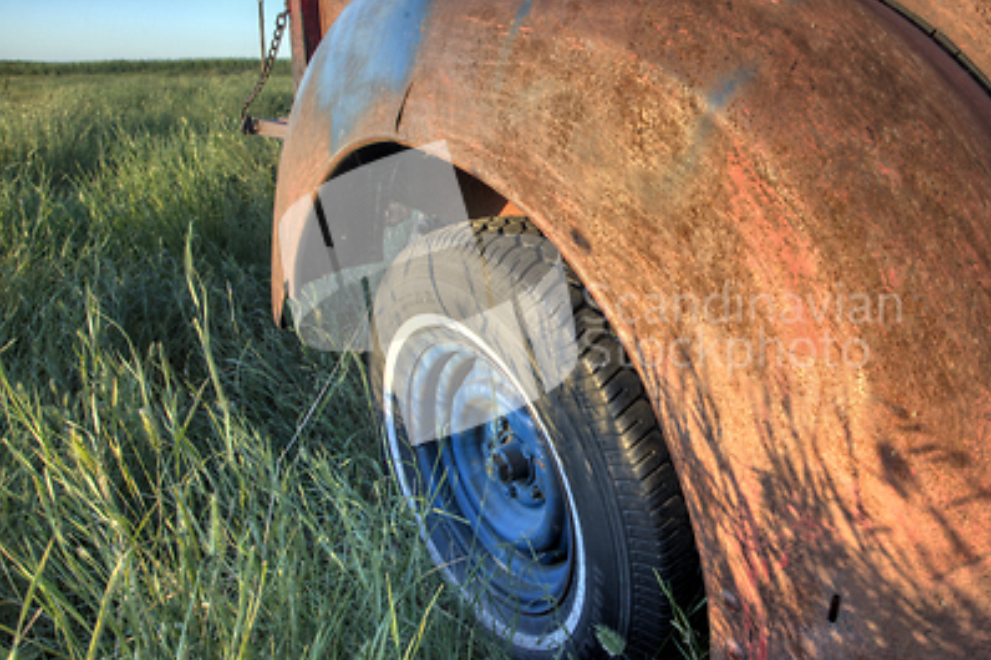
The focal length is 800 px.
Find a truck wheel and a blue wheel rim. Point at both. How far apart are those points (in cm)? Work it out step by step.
Truck wheel: at (531, 452), depth: about 111.8 cm
Blue wheel rim: at (484, 476), depth: about 123.5 cm
Gap across the image: about 10.1 cm
Depth gap = 123.5 - 111.8 = 11.7 cm
Straight-line distance = sqrt(gap across the image^2 + depth gap^2) = sqrt(10.1^2 + 11.7^2) = 15.5 cm
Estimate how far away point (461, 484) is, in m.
1.254
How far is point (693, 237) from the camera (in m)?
0.753
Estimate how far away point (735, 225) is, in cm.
73.5
